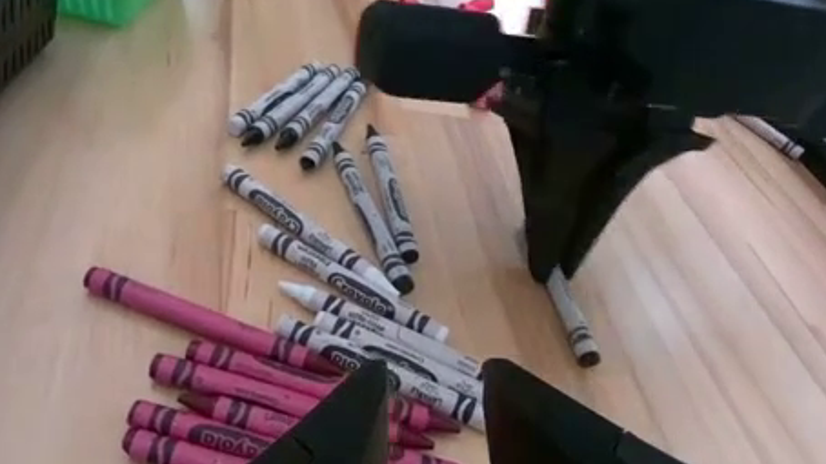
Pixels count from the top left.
Q1. If the gripper travels 10 cm the way it's pointing, do its fingertips pass the point level with the grey crayon near (346, 104)? True or false?
A1. false

Q2. Along the image's horizontal axis, which side of the grey crayon near (346, 104) do the jaws fall on?
A2. right

Q3. Seen from the wrist camera, is moving the maroon crayon near (108, 284) toward the silvery-grey crayon near (372, 219) a move to the right or to the left?
A3. right

Q4. Measured from the camera, is the maroon crayon near (108, 284) closer or farther than the grey crayon near (346, 104)?
A4. closer

